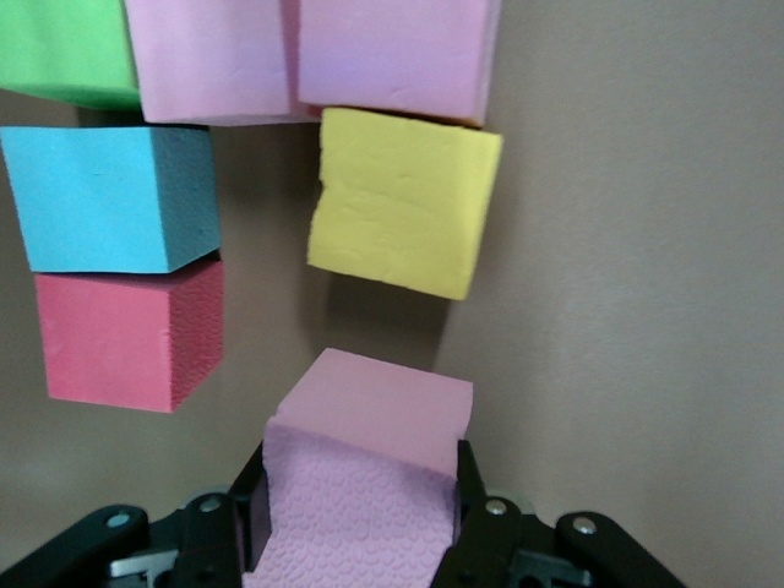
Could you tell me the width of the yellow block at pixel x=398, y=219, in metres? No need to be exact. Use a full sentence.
The yellow block at pixel x=398, y=219 measures 0.06 metres across.
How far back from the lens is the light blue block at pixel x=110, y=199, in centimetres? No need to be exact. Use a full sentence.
The light blue block at pixel x=110, y=199 sits 19 centimetres from the camera.
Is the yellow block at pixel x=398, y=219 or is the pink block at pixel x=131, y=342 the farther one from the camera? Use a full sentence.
Between the yellow block at pixel x=398, y=219 and the pink block at pixel x=131, y=342, the more distant from the lens is the pink block.
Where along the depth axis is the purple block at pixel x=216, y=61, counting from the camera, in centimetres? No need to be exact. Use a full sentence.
From where the picture was taken, the purple block at pixel x=216, y=61 is about 17 centimetres away.
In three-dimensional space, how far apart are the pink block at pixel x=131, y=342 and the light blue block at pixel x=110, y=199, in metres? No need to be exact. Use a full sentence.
The straight-line distance between the pink block at pixel x=131, y=342 and the light blue block at pixel x=110, y=199 is 0.06 metres.
